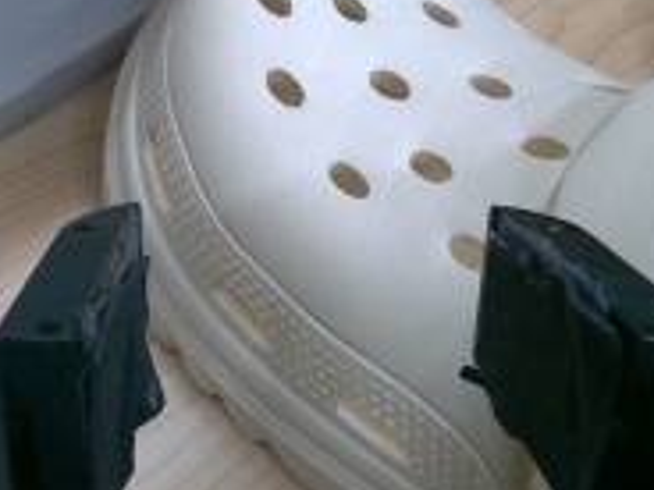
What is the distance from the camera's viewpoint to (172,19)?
0.565 feet

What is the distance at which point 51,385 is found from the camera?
0.235ft

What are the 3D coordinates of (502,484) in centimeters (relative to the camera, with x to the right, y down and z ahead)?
(3.2, 4.4, 14.4)

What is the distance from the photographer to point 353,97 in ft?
0.531

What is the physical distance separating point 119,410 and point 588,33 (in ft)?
0.827

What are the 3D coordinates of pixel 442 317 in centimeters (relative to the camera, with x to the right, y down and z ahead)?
(2.1, 1.3, 14.4)

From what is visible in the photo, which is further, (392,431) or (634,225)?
(392,431)

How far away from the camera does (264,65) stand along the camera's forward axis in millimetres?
162

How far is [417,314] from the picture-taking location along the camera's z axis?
14.5cm

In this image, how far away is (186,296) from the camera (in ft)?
0.568

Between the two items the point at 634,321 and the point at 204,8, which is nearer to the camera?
the point at 634,321

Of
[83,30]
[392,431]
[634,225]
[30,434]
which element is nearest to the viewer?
[30,434]

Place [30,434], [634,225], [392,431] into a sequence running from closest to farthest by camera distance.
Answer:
1. [30,434]
2. [634,225]
3. [392,431]

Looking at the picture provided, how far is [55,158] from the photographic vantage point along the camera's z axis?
0.678 ft

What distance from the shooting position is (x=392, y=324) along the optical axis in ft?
0.483

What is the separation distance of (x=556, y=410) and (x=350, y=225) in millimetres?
68

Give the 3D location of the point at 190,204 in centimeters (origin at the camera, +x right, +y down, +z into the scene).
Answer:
(-3.0, -0.9, 16.4)

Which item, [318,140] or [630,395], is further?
[318,140]

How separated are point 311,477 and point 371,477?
0.067 feet

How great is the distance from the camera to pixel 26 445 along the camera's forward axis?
0.073 m

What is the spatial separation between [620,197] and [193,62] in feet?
0.290

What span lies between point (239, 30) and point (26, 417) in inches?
4.36

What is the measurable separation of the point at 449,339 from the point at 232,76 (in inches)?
2.73
